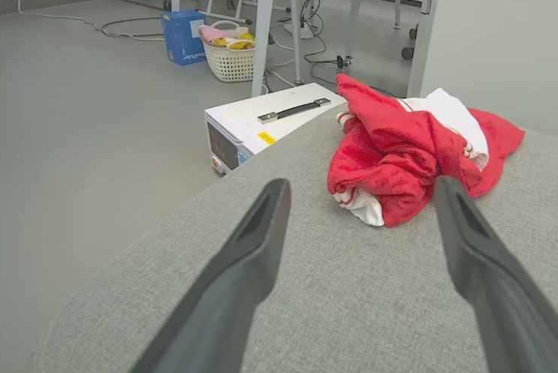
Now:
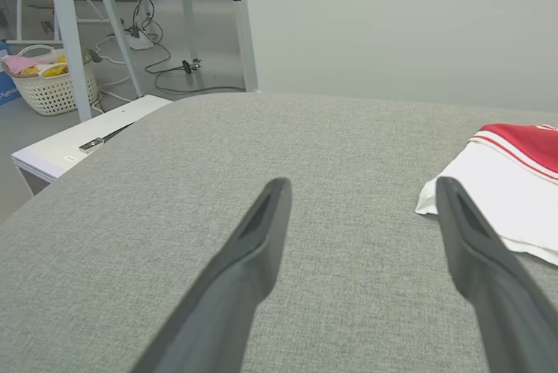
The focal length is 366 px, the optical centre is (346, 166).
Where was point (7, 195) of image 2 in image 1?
[188, 145]
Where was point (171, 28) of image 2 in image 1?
[331, 23]
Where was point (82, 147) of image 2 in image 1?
[259, 117]
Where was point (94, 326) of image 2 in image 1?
[325, 285]
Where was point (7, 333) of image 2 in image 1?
hidden
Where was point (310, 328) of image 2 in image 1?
hidden
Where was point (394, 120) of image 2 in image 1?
out of view
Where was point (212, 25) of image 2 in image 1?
[366, 25]
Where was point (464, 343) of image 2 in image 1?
out of view
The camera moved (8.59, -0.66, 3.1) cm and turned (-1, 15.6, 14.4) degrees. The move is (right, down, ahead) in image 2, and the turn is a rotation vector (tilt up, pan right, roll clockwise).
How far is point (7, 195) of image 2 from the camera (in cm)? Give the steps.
Match in image 1: (188, 145)
Lens distortion: too large to triangulate
Estimated depth ≈ 84.3 cm
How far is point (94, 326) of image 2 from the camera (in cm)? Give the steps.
Match in image 1: (325, 285)
Lens distortion: too large to triangulate
Estimated depth ≈ 20.7 cm
